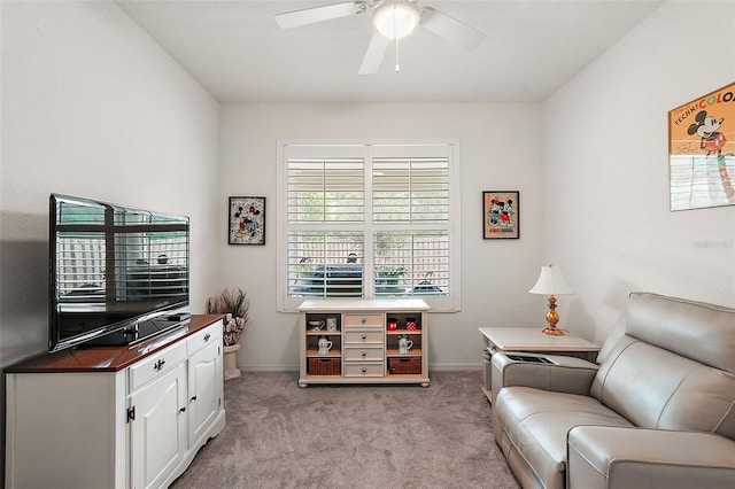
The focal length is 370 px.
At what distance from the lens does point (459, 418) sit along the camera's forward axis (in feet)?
9.07

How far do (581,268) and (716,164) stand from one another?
140cm

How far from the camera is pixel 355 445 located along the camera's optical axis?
7.86ft

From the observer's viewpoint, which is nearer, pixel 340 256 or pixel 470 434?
pixel 470 434

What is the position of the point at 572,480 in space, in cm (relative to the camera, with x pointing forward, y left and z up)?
(143, -79, -91)

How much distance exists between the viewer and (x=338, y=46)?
8.92ft

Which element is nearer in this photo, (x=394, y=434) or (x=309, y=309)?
(x=394, y=434)

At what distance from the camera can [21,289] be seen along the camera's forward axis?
1.67 m

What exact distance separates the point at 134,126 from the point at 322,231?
6.11 feet

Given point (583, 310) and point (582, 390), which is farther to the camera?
point (583, 310)

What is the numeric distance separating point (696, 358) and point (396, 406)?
196 centimetres

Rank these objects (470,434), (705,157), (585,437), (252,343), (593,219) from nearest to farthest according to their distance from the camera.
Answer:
(585,437), (705,157), (470,434), (593,219), (252,343)

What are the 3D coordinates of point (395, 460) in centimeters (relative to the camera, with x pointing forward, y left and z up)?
(223, -17, -130)

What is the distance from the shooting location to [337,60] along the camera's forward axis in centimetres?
293

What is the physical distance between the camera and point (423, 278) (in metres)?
3.84

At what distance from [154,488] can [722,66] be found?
11.7 ft

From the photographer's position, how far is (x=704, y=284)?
6.69 feet

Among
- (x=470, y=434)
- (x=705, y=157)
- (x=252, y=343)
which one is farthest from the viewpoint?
(x=252, y=343)

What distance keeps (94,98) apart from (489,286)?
3548 mm

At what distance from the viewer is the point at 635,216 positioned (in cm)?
256

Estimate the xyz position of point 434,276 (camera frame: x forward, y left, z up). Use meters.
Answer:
(3.84, -0.70, -0.33)

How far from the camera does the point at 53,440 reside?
59.1 inches

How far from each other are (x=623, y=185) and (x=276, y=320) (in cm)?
325
